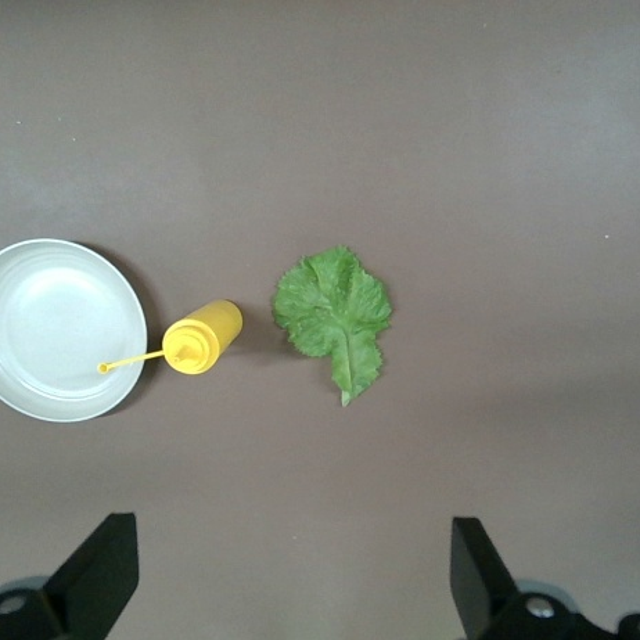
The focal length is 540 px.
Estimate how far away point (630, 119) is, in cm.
54.3
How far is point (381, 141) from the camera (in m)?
0.55
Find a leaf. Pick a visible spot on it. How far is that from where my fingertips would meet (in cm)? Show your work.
Where the fingertips would meet: pixel (299, 530), depth ≈ 16.4 cm
Leaf: pixel (333, 308), depth ≈ 56.8 cm
Forward = object depth - fingertip depth = 56.8 - 16.4 = 40.4 cm
Right of the fingertips ≈ 0.9 cm
Down from the fingertips ≈ -8.8 cm
Distance = √(forward² + right² + down²) = √(40.4² + 0.9² + (-8.8)²) = 41.4 cm
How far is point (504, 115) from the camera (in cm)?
54.3
